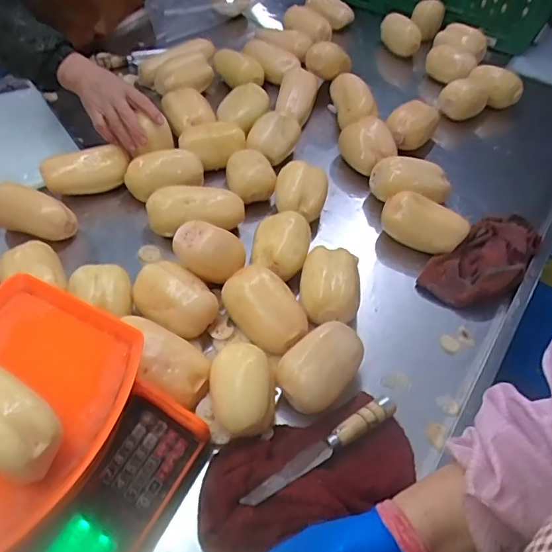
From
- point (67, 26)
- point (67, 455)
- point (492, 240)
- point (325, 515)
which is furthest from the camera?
point (67, 26)

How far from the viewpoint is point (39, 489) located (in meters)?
0.442

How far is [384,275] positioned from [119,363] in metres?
0.410

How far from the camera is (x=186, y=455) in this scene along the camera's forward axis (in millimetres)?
551

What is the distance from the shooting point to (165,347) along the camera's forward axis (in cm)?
60.1

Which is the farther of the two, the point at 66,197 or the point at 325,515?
the point at 66,197

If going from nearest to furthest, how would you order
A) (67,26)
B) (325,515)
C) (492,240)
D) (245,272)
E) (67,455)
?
(67,455), (325,515), (245,272), (492,240), (67,26)

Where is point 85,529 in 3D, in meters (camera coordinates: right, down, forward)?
(-0.181, 0.240, 0.476)

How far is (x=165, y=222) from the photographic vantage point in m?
0.755

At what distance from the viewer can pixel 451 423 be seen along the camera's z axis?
61.6cm

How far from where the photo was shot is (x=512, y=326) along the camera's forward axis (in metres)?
0.676

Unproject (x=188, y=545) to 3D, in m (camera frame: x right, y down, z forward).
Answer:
(-0.090, 0.280, 0.520)

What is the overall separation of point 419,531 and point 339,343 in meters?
0.242

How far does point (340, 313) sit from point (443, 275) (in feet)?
0.596

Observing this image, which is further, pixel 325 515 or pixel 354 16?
pixel 354 16

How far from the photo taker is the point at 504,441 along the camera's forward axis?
1.308 ft

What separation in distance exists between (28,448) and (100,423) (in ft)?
0.245

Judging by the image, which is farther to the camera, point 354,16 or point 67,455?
point 354,16

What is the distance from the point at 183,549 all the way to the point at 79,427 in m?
0.172

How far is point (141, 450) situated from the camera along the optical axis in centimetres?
52.6

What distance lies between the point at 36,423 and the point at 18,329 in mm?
150

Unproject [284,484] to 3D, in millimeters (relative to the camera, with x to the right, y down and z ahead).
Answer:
(9, 222, 535)

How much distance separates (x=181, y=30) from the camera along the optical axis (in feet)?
3.661
